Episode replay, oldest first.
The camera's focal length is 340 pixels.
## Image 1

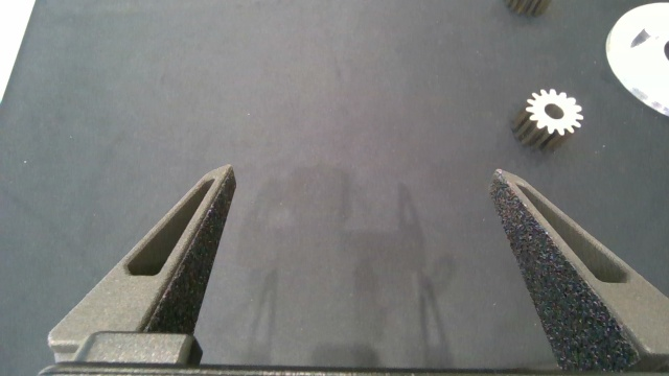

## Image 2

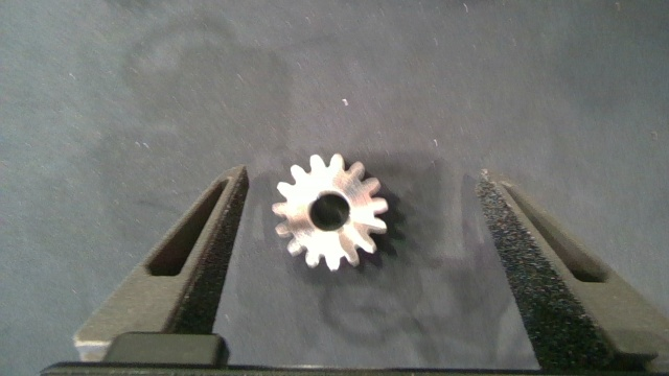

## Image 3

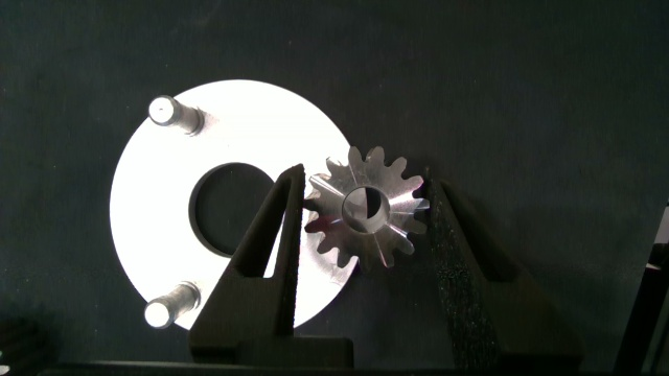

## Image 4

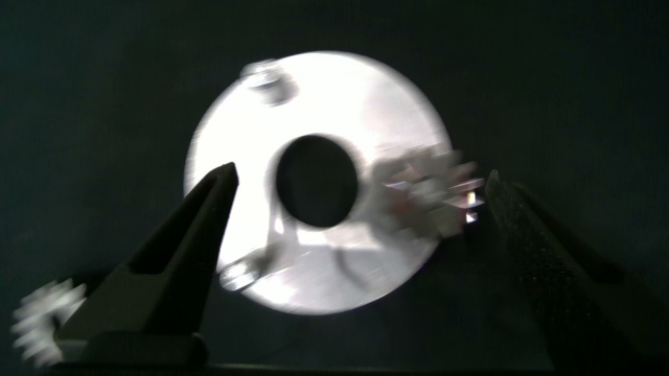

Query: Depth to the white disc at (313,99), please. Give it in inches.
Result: 7.0 inches
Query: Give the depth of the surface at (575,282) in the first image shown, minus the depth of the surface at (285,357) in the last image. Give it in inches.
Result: -4.2 inches
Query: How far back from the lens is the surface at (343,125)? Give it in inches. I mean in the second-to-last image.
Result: 7.1 inches
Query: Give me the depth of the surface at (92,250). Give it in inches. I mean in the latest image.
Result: 7.7 inches
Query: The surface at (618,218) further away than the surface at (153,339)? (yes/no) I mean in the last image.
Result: yes
